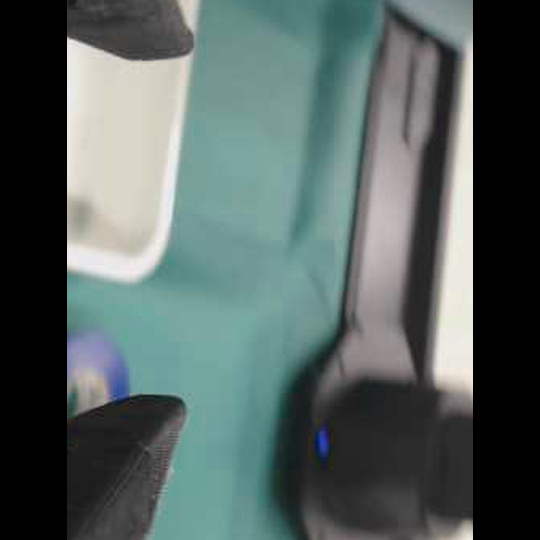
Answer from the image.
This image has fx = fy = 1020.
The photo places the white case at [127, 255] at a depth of 54.1 centimetres.
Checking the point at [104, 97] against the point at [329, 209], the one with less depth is the point at [104, 97].
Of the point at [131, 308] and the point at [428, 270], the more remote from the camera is the point at [428, 270].
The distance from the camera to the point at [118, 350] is 55.1 centimetres.
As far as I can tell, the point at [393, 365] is 86.9 centimetres from the camera.
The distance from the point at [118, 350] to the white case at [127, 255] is 5.3 centimetres.
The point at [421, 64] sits 93.8 centimetres from the camera.
